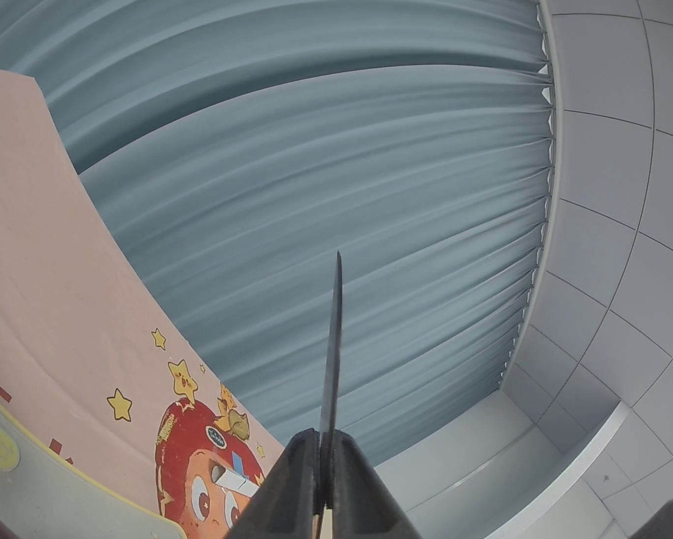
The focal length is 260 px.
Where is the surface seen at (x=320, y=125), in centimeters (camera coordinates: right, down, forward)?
(-4.8, -51.2, 85.8)

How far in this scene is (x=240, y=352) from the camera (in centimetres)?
110.8

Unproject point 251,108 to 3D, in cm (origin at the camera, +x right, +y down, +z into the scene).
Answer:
(-25.5, -51.1, 71.6)

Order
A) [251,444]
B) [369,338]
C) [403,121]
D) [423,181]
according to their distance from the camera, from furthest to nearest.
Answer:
1. [369,338]
2. [423,181]
3. [403,121]
4. [251,444]

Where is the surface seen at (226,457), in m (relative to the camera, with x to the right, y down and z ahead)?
(-0.189, 0.325, 0.347)

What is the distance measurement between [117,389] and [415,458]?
3.127m

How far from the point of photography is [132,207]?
68.7 centimetres

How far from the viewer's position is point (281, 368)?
1250 millimetres

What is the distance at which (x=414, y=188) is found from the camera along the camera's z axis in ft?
3.731

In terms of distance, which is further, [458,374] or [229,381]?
[458,374]

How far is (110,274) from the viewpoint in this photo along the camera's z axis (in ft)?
0.907

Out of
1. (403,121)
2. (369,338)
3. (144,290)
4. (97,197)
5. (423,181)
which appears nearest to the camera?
(144,290)

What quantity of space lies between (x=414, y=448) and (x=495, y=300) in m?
1.936

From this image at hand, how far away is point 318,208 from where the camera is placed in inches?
38.71

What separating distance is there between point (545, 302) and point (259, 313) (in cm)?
233.8

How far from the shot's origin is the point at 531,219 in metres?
1.587

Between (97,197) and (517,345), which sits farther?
(517,345)

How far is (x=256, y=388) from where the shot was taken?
1.244 meters

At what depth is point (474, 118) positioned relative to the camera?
1079 mm

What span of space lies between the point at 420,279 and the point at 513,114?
1079 millimetres

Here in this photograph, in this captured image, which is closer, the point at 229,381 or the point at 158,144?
the point at 158,144

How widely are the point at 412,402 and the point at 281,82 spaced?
2.263 metres

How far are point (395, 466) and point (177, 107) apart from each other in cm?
336.3
